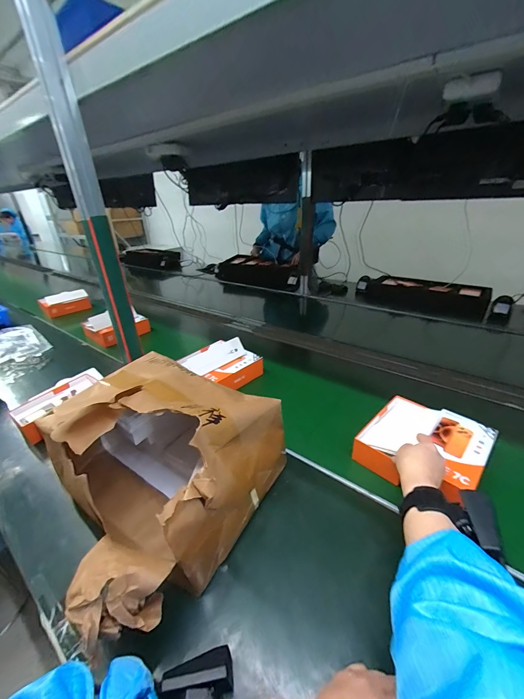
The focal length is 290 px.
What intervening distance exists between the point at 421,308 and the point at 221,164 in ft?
3.85

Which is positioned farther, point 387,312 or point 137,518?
point 387,312

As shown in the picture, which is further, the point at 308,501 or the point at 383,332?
the point at 383,332

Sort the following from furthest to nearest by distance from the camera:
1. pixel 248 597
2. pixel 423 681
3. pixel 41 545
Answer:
pixel 41 545, pixel 248 597, pixel 423 681

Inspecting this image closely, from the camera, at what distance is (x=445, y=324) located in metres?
1.26

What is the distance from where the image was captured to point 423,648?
21.7cm

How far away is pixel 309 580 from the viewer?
0.39 metres

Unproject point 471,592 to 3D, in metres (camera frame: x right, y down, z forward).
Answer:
(0.170, 0.197, 0.234)

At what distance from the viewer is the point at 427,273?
137.5 cm

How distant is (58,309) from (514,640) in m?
1.64

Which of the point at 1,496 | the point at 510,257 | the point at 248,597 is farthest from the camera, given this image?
the point at 510,257

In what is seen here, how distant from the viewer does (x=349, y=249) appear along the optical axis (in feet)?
5.33

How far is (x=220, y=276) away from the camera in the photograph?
6.438 ft

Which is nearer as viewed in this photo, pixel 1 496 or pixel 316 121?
pixel 1 496

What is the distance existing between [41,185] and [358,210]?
7.319 feet

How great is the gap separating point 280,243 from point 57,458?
1721 mm

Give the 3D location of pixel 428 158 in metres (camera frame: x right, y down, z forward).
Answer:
(0.567, -0.652, 0.983)

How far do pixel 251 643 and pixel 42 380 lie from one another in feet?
2.84

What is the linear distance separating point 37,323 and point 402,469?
1431 millimetres

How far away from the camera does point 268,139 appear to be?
1137mm

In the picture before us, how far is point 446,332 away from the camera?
1.27m

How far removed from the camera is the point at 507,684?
0.564 ft

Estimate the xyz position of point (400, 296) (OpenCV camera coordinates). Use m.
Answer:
(0.647, -0.246, 1.345)
